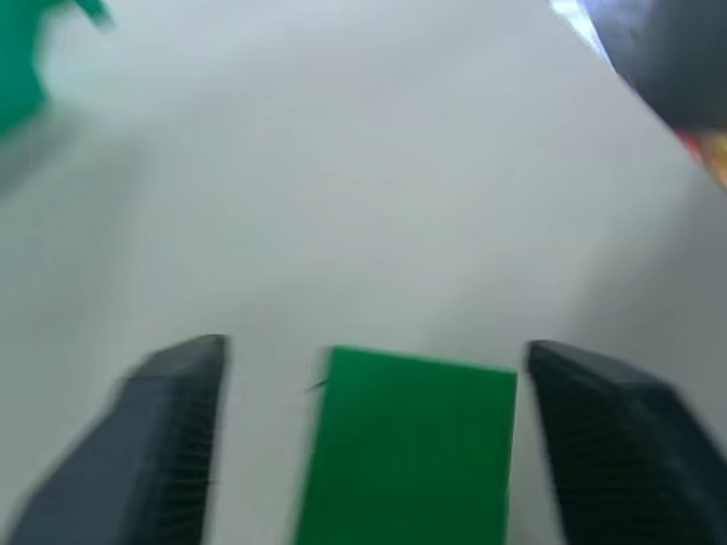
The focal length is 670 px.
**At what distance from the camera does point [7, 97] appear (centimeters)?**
20.3 cm, roughly.

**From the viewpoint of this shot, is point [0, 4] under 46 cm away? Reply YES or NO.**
YES.

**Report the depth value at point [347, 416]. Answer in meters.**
Somewhere near 0.100 m.

